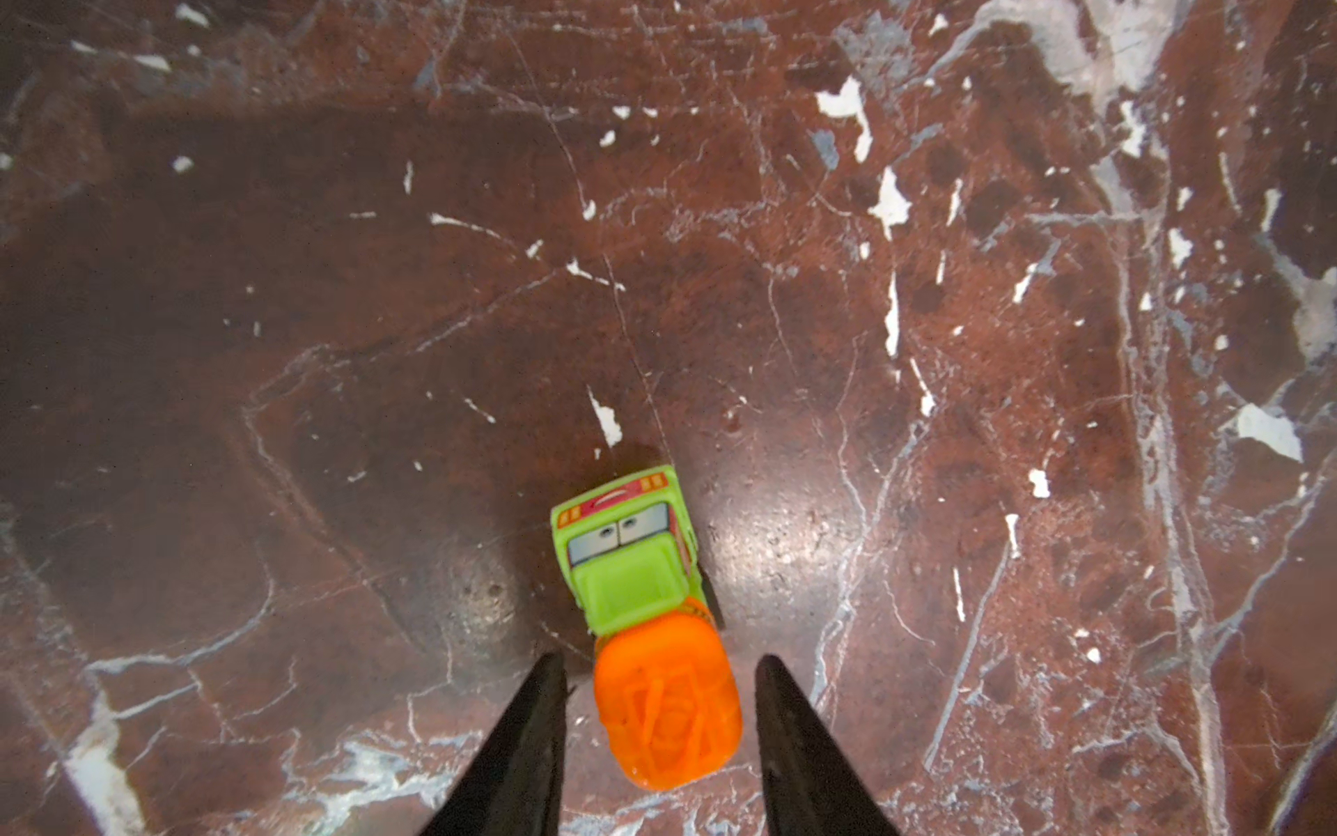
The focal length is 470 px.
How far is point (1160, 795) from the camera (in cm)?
14.9
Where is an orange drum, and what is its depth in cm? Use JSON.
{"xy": [666, 692], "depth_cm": 8.2}
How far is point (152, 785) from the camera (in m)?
0.11
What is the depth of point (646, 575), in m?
0.09
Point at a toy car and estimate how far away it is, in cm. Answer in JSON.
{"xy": [624, 538], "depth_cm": 9.1}
